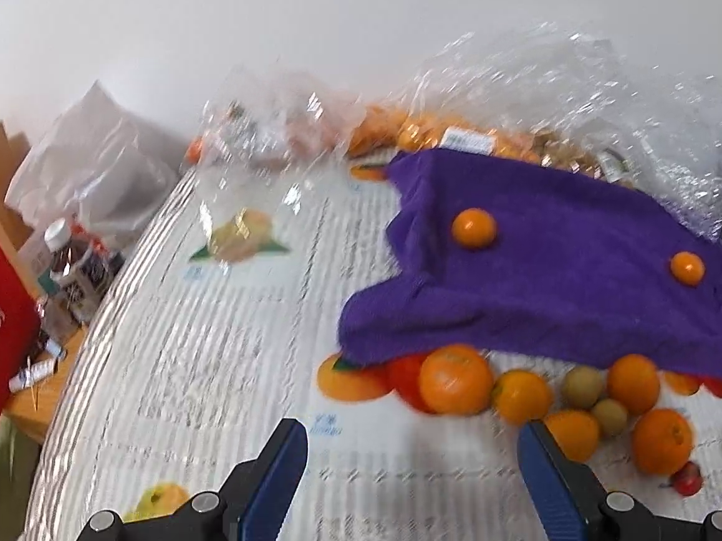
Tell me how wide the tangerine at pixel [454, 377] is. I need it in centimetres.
About 4.0 cm across.

